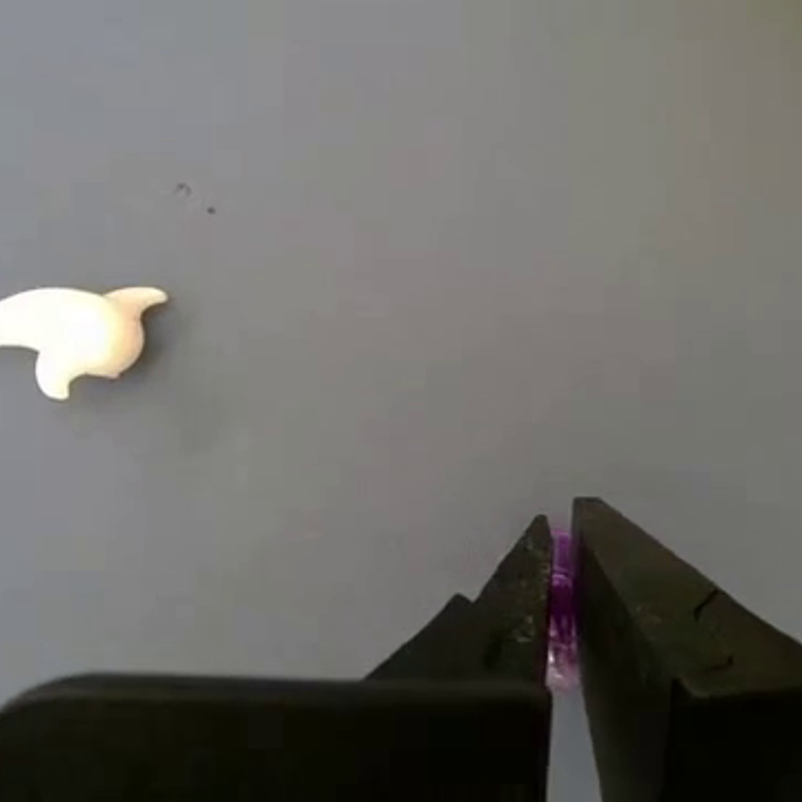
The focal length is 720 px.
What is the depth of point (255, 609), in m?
0.12
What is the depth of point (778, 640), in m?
0.06
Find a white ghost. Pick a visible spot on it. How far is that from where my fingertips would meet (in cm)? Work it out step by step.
Where the fingertips would meet: at (534, 534), depth ≈ 11.0 cm
White ghost: at (61, 337), depth ≈ 12.3 cm
Forward = object depth - fingertip depth = 12.3 - 11.0 = 1.3 cm
Right of the fingertips ≈ -8.0 cm
Down from the fingertips ≈ -3.1 cm
Distance = √(forward² + right² + down²) = √(1.3² + (-8.0)² + (-3.1)²) = 8.7 cm
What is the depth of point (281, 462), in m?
0.12
